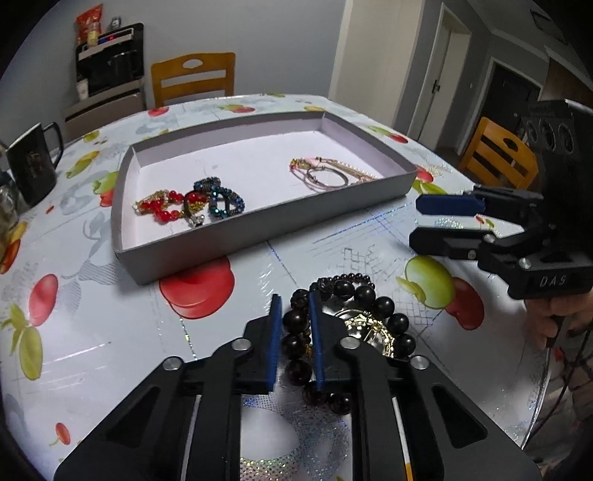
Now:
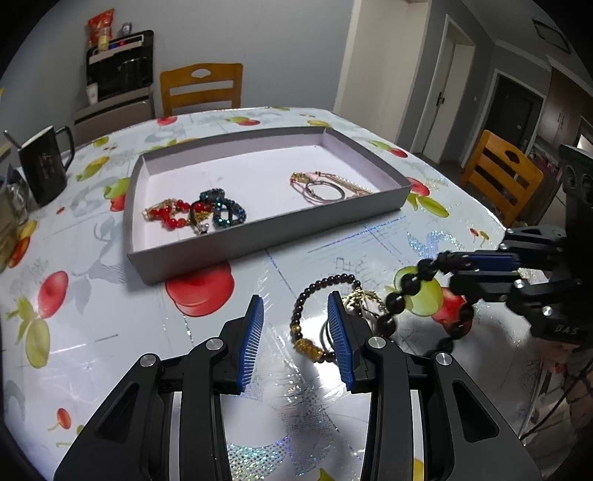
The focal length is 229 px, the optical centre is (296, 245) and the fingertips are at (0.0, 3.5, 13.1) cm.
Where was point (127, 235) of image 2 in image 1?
[117, 231]
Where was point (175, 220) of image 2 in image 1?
[168, 212]
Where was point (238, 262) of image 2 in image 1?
[238, 256]
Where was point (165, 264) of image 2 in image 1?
[158, 262]
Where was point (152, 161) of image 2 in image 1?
[143, 152]
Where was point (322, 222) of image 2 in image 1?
[326, 210]
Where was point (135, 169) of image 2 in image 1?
[125, 161]
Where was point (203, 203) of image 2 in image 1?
[197, 193]
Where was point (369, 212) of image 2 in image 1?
[375, 198]
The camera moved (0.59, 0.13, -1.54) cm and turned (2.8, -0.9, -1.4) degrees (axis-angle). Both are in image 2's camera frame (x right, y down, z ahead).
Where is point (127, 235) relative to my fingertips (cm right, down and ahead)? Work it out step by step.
Same point in image 1: (117, 231)
Lens distortion: too large to triangulate
Estimated depth ≈ 14.0 cm
Right of the camera ≈ -12.9 cm
Down from the camera ≈ -0.8 cm
From the fingertips = (right, down, depth) − fingertips = (-12.9, -0.8, 14.0) − (0.0, 3.5, 13.1) = (-12.9, -4.3, 0.9) cm
Between the fingers? no
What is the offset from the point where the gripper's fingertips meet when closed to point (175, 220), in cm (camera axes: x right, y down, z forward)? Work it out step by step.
Same point in image 1: (168, 212)
Lens distortion: too large to triangulate
Estimated depth ≈ 18.9 cm
Right of the camera ≈ -11.1 cm
Down from the camera ≈ -2.3 cm
From the fingertips = (right, down, depth) − fingertips = (-11.1, -2.3, 18.9) − (0.0, 3.5, 13.1) = (-11.1, -5.8, 5.8) cm
Between the fingers? no
